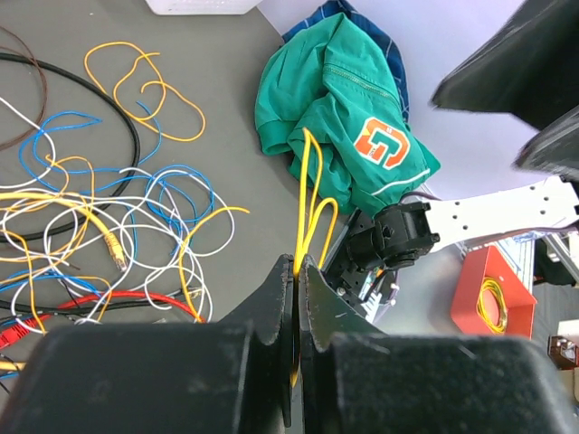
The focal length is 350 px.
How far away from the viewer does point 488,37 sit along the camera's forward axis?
572mm

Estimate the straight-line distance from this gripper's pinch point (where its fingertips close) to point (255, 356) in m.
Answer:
0.108

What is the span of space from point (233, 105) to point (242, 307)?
1.704 ft

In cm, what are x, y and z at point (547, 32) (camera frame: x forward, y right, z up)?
(16.7, 12.1, 8.9)

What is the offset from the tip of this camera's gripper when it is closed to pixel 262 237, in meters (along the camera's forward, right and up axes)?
(0.361, -0.046, -0.009)

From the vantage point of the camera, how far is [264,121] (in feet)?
1.799

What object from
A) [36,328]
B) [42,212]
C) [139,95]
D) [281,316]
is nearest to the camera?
[281,316]

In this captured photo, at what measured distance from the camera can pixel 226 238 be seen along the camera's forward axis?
474mm

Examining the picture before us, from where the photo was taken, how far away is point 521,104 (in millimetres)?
202

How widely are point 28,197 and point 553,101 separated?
434 mm

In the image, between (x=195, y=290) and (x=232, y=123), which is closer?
(x=195, y=290)

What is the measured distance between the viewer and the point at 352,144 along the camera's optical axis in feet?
1.698

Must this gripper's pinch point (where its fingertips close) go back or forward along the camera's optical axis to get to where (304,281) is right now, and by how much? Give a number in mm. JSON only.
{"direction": "back", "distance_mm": 40}

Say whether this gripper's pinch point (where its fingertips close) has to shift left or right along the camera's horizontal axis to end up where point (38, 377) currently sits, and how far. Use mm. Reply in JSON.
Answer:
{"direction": "left", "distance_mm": 24}

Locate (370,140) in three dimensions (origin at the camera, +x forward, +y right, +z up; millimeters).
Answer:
(532, 115, 116)

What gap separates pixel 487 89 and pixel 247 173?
15.50 inches

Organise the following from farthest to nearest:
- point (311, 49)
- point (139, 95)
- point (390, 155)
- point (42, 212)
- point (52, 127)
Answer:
point (390, 155) → point (311, 49) → point (139, 95) → point (52, 127) → point (42, 212)

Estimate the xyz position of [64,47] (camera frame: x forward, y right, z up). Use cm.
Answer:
(42.9, -28.2, 20.9)

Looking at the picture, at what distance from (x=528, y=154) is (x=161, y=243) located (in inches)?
14.99

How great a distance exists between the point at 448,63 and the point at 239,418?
28.21 inches

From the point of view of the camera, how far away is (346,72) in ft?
1.708

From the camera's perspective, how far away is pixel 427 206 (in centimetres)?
48.7

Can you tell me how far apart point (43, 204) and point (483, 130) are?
703mm

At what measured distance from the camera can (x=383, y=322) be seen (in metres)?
0.595

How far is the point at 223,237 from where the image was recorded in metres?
0.472

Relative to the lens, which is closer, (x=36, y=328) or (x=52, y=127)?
(x=36, y=328)

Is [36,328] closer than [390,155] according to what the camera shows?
Yes
